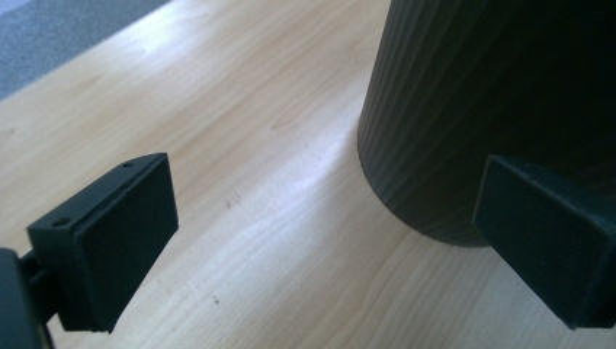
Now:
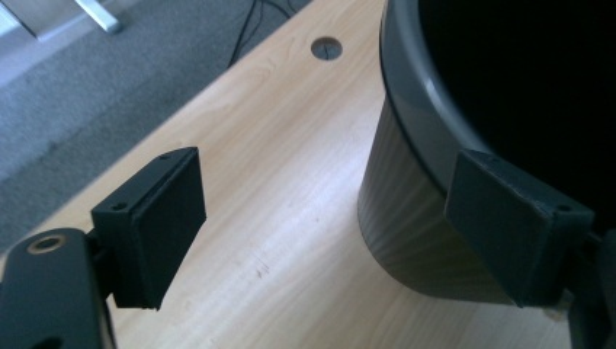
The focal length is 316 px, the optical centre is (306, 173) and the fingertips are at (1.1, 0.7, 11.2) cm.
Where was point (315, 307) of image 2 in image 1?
[298, 248]
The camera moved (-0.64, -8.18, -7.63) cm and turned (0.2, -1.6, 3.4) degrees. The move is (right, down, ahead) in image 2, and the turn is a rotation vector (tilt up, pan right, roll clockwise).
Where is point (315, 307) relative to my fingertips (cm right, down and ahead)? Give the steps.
Same point in image 1: (298, 248)
Lens distortion: small
Without the rotation = (298, 248) rotated by (-0.2, 1.6, -3.4) degrees = (311, 249)
Shift in y = 249 - 307 = -58 px
Pixels from centre = 249 - 173 = 76 px
Depth = (focal length · move down - pixels from centre · move ahead) / shift = (316 · (-8.18) - 76 · (-7.63)) / (-58) = (-2584.88 - (-579.88)) / (-58) = -2005 / (-58) = 34.6 cm
Right of the camera = (x - centre x) · depth / focal length = (315 - 306) · 34.6 / 316 = 1.0 cm
Down from the camera = (y - centre y) · depth / focal length = (307 - 173) · 34.6 / 316 = 14.7 cm
From the fingertips = (right, down, depth) - fingertips = (1.0, 14.7, 34.6) - (1.1, 0.7, 11.2) = (-0.1, 14.0, 23.4) cm
If I closed now, would that point be between the fingertips? no
